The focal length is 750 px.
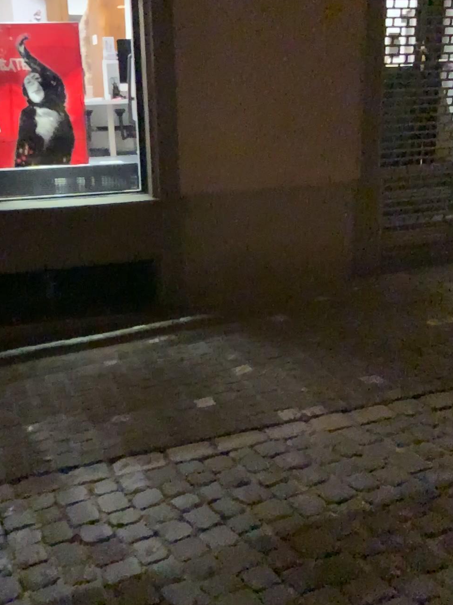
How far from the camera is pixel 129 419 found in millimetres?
3684

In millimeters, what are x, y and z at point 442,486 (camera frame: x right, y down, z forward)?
(821, 701, 2869)

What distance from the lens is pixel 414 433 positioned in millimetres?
3365

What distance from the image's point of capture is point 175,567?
96.5 inches

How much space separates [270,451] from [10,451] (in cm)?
122

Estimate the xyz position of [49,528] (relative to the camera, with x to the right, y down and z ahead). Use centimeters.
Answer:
(-67, 86, 277)

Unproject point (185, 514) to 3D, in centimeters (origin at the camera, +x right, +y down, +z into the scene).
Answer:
(-15, 80, 280)

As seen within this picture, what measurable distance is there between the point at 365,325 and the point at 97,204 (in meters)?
1.91

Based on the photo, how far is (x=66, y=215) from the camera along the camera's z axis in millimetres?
4924

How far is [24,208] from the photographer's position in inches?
189

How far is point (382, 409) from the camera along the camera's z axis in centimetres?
364

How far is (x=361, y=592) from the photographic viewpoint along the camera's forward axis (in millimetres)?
2257

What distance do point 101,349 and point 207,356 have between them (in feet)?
2.28

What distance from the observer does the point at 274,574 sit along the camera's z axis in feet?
7.80

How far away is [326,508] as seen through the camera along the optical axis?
9.11 feet
